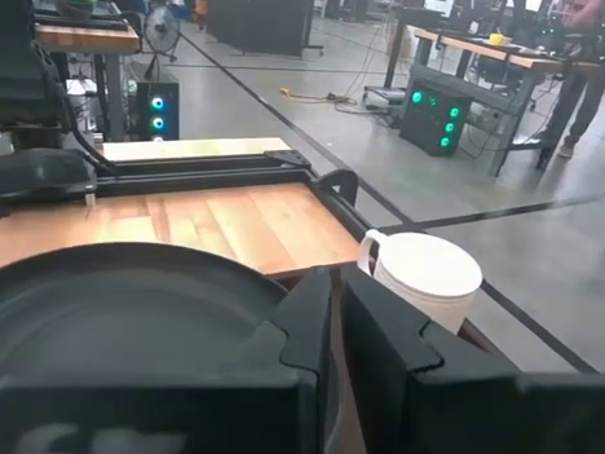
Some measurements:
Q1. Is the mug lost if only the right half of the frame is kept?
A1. no

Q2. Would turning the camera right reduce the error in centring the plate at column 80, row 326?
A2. no

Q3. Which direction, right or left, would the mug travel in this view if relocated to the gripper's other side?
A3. left

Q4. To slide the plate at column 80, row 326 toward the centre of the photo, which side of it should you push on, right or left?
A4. left

